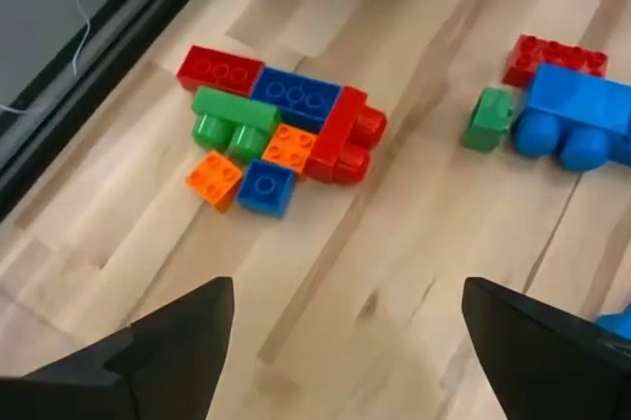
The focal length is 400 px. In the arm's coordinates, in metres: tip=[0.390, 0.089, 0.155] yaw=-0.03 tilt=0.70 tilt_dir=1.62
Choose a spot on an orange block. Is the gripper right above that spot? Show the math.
Orange block: pixel (214, 178)
Where the gripper would land: (348, 337)
Gap right in the picture ≈ -0.092 m
Gap up in the picture ≈ 0.107 m
Picture right, in the arm's axes = (cos(yaw), sin(yaw)) = (cos(-0.03), sin(-0.03)) = (1.000, -0.030)
Picture up, in the arm's axes = (-sin(yaw), cos(yaw)) = (0.030, 1.000)
Move = gap right · picture right + gap up · picture up = -0.092 · (1.000, -0.030) + 0.107 · (0.030, 1.000) = (-0.089, 0.110) m
Target = tip + move = (0.390, 0.089) + (-0.089, 0.110) = (0.301, 0.199) m
Distance to move = √((-0.089)² + 0.110²) = 0.141 m
Lined up (within 0.02 m)? 0.141 ≥ 0.02, so no
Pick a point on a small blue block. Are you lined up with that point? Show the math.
Small blue block: pixel (265, 191)
Where the gripper would land: (348, 337)
Gap right in the picture ≈ -0.055 m
Gap up in the picture ≈ 0.097 m
Picture right, in the arm's axes = (cos(yaw), sin(yaw)) = (cos(-0.03), sin(-0.03)) = (1.000, -0.030)
Picture up, in the arm's axes = (-sin(yaw), cos(yaw)) = (0.030, 1.000)
Move = gap right · picture right + gap up · picture up = -0.055 · (1.000, -0.030) + 0.097 · (0.030, 1.000) = (-0.052, 0.099) m
Target = tip + move = (0.390, 0.089) + (-0.052, 0.099) = (0.338, 0.188) m
Distance to move = √((-0.052)² + 0.099²) = 0.112 m
Lined up (within 0.02 m)? 0.112 ≥ 0.02, so no
